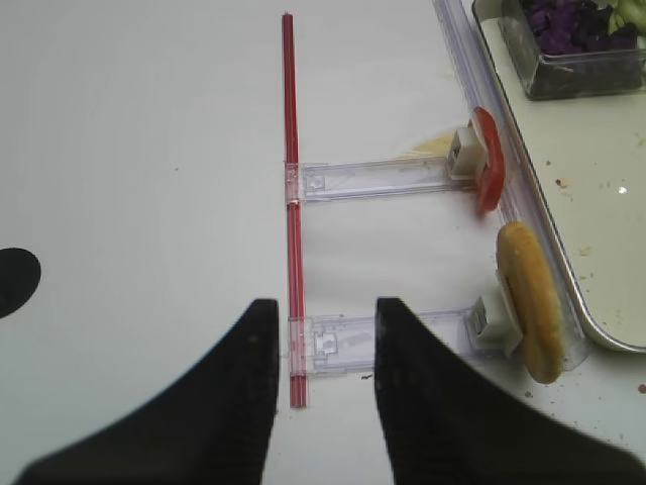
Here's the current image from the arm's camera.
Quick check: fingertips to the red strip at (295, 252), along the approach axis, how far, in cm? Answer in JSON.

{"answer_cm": 23.5}

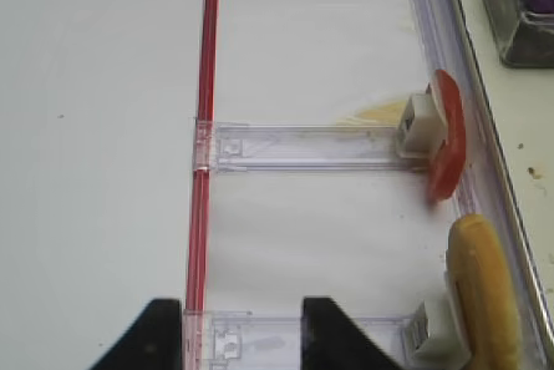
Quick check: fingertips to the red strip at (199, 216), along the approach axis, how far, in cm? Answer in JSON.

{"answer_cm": 24.5}

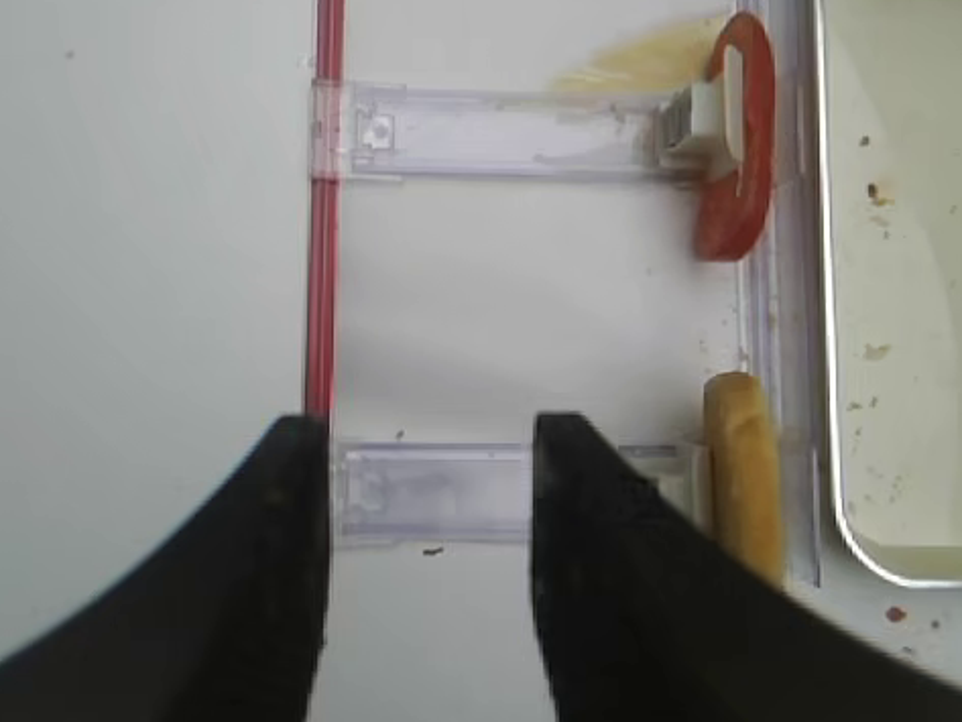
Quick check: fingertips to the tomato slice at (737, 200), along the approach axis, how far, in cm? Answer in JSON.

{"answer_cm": 22.1}

